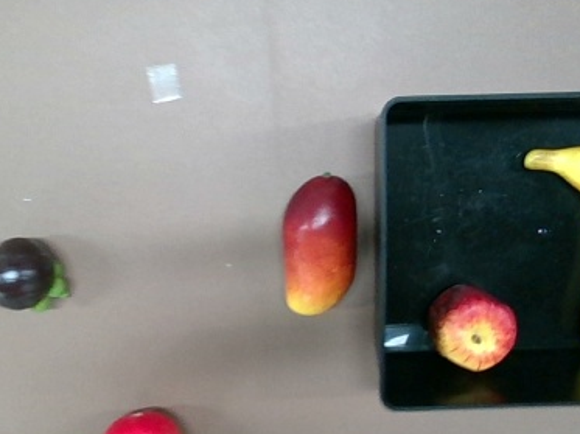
The real-world length of the mango @ (319, 243) comes to approximately 4.5 inches.
Edge to edge, the apple @ (470, 325) spans 3.0 inches.
From the viewpoint of this photo, the mango @ (319, 243) is 19.2 inches away.
The z-distance from the camera to the apple @ (470, 325) is 19.4 inches.
The mango @ (319, 243) lies at a distance from the apple @ (470, 325) of about 5.5 inches.
A grasp on the mango @ (319, 243) requires a jaw opening of about 2.4 inches.
